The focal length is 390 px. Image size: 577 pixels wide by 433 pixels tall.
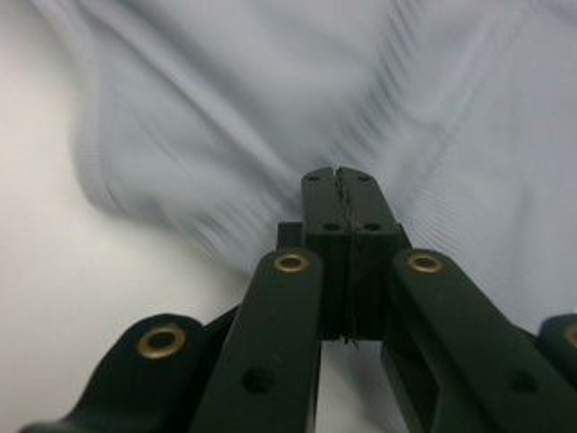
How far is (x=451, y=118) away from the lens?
0.14 m

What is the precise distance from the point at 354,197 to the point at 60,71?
14.2 centimetres

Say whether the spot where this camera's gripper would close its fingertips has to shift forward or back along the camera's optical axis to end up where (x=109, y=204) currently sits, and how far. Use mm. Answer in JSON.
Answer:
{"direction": "forward", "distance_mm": 22}

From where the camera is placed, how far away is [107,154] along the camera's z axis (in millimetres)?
125

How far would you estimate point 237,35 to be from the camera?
0.413ft

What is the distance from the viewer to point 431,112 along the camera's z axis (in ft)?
0.45

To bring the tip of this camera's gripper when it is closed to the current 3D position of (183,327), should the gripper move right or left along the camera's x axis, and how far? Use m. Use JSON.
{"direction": "left", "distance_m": 0.033}

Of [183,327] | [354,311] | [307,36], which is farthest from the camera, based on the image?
[307,36]

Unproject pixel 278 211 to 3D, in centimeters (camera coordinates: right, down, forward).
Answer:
(-0.3, -0.1, 12.0)

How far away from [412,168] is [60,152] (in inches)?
4.98

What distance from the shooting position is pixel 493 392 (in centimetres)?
4.7

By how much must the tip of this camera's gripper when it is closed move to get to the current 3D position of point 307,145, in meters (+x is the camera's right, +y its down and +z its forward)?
(-0.009, -0.025, 0.014)

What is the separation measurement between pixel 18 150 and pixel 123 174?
59 millimetres

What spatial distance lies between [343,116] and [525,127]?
0.210 feet

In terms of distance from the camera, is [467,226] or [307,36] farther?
[307,36]

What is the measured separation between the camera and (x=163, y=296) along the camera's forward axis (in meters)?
0.12

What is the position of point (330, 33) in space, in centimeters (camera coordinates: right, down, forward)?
(1.5, -6.4, 13.6)

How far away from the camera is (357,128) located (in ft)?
0.43

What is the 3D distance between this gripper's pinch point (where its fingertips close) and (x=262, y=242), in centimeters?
2.4

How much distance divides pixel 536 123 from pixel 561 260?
53mm

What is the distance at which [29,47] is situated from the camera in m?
0.17

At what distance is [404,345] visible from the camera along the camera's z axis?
7.3cm

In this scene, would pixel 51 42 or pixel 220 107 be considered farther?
pixel 51 42

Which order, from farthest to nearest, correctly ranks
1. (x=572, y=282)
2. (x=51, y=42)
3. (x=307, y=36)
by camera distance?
(x=51, y=42), (x=307, y=36), (x=572, y=282)

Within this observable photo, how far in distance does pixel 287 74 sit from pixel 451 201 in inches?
2.60

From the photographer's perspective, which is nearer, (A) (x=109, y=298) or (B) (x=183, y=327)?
(B) (x=183, y=327)

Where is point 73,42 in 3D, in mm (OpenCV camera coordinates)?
(-74, -60, 139)
